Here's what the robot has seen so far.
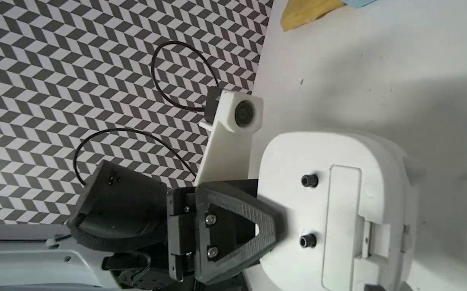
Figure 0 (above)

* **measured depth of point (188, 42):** 0.654 m
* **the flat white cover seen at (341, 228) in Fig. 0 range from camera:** 0.102 m
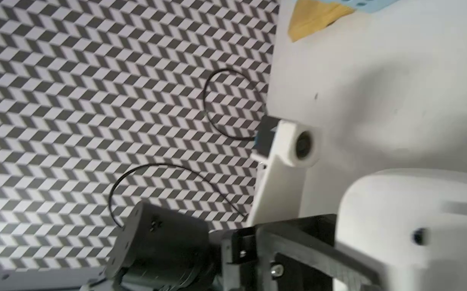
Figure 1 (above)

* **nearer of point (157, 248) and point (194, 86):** Point (157, 248)
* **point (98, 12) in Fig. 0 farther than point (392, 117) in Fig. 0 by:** 0.431 m
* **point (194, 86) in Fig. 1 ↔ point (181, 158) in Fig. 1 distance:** 0.169 m
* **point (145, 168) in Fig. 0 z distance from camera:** 0.664 m
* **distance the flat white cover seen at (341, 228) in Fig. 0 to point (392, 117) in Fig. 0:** 0.116 m
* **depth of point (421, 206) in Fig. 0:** 0.141 m
